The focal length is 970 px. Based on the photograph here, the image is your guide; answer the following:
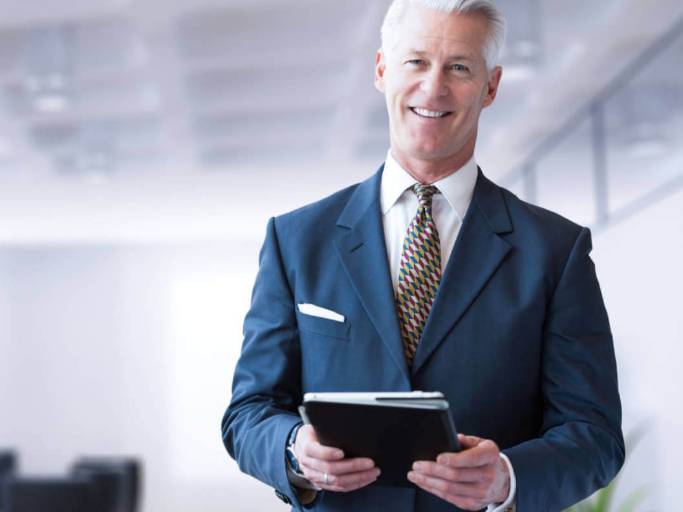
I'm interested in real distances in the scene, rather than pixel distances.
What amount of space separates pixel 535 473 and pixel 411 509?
0.55 ft

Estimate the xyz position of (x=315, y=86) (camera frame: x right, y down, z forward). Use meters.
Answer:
(-0.17, -1.12, 6.37)

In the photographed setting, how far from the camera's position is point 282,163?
28.3 ft

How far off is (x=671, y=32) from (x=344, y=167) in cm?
457

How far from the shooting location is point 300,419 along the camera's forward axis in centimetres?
116

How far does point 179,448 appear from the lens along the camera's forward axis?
1115 cm

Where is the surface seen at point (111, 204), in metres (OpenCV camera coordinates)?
(-2.42, -0.54, 10.19)

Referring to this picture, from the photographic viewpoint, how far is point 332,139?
7722mm

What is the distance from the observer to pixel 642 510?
4.56 meters

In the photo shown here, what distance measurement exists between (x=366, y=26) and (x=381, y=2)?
435mm

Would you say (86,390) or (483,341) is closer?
(483,341)

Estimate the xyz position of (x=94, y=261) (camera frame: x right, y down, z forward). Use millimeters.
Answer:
(-2949, 65, 11527)

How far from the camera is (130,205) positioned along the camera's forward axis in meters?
10.2

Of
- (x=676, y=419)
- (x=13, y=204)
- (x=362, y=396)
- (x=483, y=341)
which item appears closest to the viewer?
(x=362, y=396)

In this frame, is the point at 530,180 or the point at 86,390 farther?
the point at 86,390

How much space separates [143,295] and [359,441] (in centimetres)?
1076

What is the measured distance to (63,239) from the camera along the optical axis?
37.7 ft

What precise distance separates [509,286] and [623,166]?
3.93m

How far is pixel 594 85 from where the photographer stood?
6.07 m

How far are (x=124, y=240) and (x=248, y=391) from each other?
35.2ft

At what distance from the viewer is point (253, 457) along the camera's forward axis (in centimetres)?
116

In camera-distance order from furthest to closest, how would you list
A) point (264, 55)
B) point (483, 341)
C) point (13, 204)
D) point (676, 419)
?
point (13, 204)
point (264, 55)
point (676, 419)
point (483, 341)

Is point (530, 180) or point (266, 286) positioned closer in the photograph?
point (266, 286)
